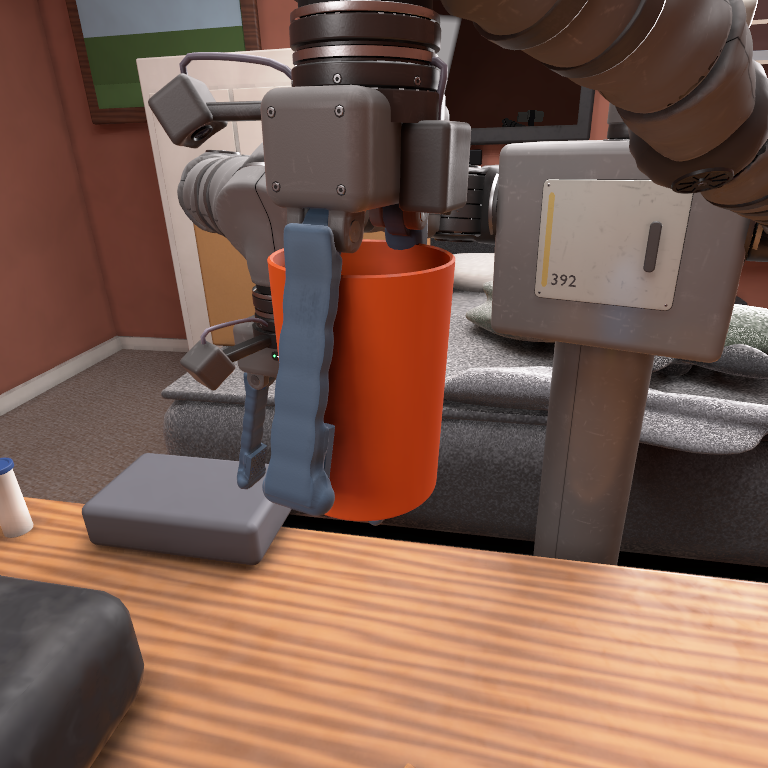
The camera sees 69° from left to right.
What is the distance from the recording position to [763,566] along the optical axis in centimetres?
147.7

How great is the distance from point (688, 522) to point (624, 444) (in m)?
0.711

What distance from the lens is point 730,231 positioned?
0.659 meters

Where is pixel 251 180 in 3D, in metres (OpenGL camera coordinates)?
(-0.088, 0.135, -0.368)

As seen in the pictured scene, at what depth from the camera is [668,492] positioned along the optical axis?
1389mm

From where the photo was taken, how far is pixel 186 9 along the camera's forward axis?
2.885 meters

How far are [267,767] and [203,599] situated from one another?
0.888 feet

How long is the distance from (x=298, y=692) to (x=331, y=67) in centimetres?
66.0

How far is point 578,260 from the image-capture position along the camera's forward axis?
2.482 feet

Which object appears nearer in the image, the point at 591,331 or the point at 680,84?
the point at 680,84

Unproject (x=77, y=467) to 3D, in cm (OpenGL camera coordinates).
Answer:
(-138.2, -37.6, -249.7)

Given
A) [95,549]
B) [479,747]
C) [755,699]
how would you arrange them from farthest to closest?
[95,549], [755,699], [479,747]

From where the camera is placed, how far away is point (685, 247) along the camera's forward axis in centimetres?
68.9

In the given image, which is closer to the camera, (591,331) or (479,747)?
(479,747)

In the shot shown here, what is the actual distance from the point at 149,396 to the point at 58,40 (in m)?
2.119

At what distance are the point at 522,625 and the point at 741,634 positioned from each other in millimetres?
276

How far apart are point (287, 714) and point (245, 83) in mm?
2698

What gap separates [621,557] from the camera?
1.555 meters

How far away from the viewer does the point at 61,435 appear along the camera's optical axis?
2780 millimetres

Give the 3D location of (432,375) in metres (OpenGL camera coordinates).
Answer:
(0.024, 0.004, -0.270)

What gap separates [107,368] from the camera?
141.92 inches

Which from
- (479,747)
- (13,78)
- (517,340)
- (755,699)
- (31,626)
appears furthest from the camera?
(13,78)

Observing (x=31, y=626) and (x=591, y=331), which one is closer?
(x=31, y=626)
